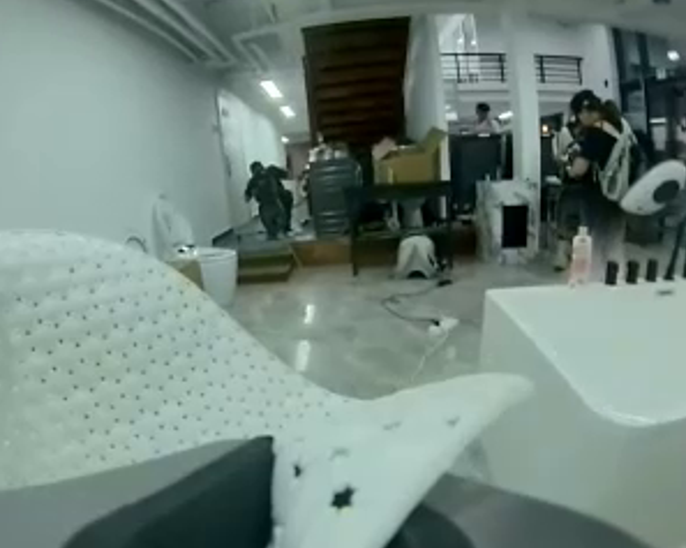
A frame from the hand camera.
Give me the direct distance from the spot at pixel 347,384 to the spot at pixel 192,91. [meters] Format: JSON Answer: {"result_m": 3.66}
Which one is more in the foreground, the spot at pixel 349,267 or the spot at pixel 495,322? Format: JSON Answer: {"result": "spot at pixel 495,322"}
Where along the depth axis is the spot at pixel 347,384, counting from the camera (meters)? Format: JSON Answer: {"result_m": 1.73}
